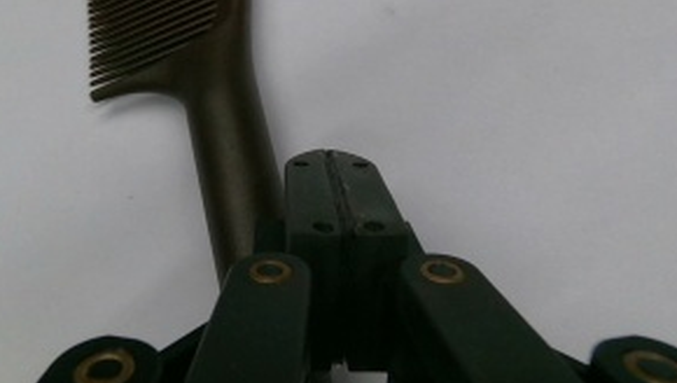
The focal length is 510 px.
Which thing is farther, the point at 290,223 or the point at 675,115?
the point at 675,115

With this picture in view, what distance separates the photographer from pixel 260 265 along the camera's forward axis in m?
0.074

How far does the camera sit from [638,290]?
11.5 centimetres

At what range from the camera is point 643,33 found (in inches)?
5.10

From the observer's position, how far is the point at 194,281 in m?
0.122

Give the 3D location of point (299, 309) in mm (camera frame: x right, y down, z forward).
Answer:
(-5, 15, 65)

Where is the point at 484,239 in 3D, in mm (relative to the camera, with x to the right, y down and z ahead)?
(33, 11, 120)

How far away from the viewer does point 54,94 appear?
138 millimetres

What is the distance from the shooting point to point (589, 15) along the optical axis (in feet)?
0.432

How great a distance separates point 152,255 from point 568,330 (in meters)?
0.098

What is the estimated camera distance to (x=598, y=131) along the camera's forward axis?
0.124m

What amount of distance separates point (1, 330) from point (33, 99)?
6.5 cm

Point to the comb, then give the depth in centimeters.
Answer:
(197, 54), 12.8 centimeters

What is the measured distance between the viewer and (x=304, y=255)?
8.1cm

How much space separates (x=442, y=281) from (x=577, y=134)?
0.231 ft

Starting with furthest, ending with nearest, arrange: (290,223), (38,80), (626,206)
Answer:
(38,80) → (626,206) → (290,223)

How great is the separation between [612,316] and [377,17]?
0.297ft

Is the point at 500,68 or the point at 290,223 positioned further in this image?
the point at 500,68
